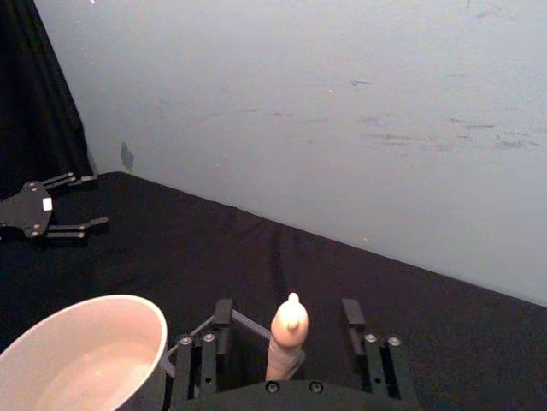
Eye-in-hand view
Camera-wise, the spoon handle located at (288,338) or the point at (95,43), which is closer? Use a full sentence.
Of the spoon handle located at (288,338) and the point at (95,43), the one in front from the camera's view is the spoon handle located at (288,338).
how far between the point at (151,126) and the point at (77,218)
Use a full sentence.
The distance from the point at (151,126) to the point at (77,218) is 234 millimetres.
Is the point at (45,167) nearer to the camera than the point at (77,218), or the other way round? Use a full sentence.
Of the point at (77,218) and the point at (45,167), the shallower in depth is the point at (77,218).
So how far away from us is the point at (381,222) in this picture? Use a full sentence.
Looking through the camera, the point at (381,222) is about 441 millimetres away.
